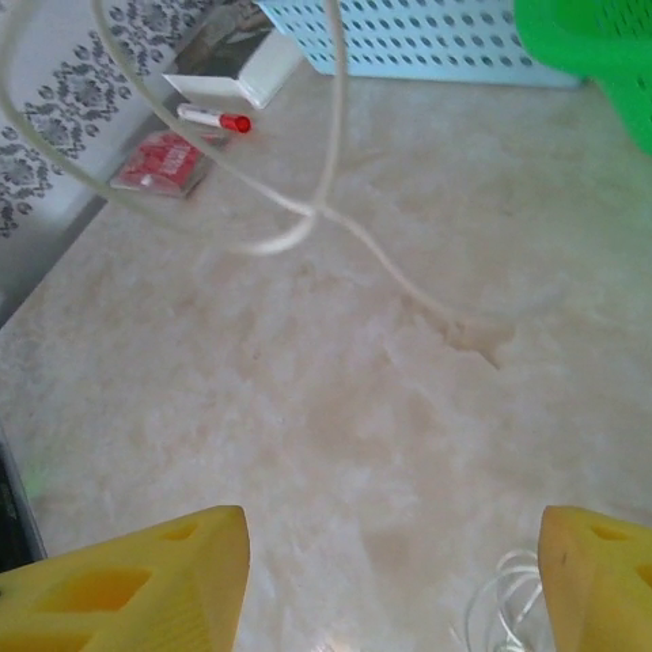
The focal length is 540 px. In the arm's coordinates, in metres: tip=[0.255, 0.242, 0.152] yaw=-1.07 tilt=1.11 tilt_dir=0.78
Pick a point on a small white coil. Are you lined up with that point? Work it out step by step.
Small white coil: at (507, 611)
Going straight down, the gripper lands at: (581, 612)
Gap right in the image ≈ -0.028 m
Gap up in the image ≈ 0.001 m
Image right, in the arm's axes = (cos(yaw), sin(yaw)) = (cos(-1.07), sin(-1.07)) = (0.480, -0.877)
Image up, in the arm's axes = (-sin(yaw), cos(yaw)) = (0.877, 0.480)
Move = gap right * image right + gap up * image up = -0.028 * (0.480, -0.877) + 0.001 * (0.877, 0.480) = (-0.013, 0.025) m
Target = tip + move = (0.255, 0.242) + (-0.013, 0.025) = (0.242, 0.267) m
Distance to move = sqrt((-0.013)^2 + 0.025^2) = 0.028 m
Lined up (within 0.02 m)? 0.028 >= 0.02, so no
